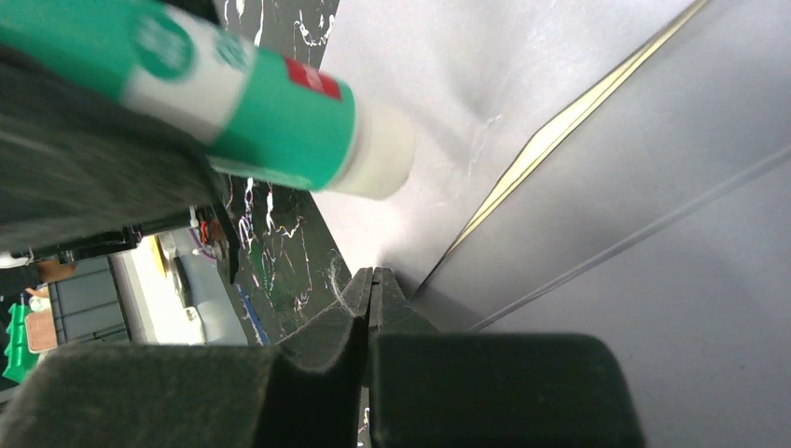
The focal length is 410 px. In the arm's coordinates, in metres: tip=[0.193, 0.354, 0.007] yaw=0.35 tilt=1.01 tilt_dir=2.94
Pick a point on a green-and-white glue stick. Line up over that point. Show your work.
Green-and-white glue stick: at (284, 126)
Spot straight below the gripper: (386, 271)
Gap right in the picture ≈ 0.055 m, after correcting for the viewing angle (in raw pixels, the point is left of the landing spot)
Gap up in the picture ≈ 0.067 m
Picture right, in the arm's axes = (cos(yaw), sin(yaw)) = (cos(0.35), sin(0.35)) = (0.939, 0.343)
Picture up, in the arm's axes = (-sin(yaw), cos(yaw)) = (-0.343, 0.939)
Move = gap right × picture right + gap up × picture up = 0.055 × (0.939, 0.343) + 0.067 × (-0.343, 0.939) = (0.029, 0.082) m
Target = tip + move = (0.193, 0.354) + (0.029, 0.082) = (0.222, 0.436) m
Length of the move = √(0.029² + 0.082²) = 0.087 m
Lined up before the move (within 0.02 m)? 0.087 ≥ 0.02, so no
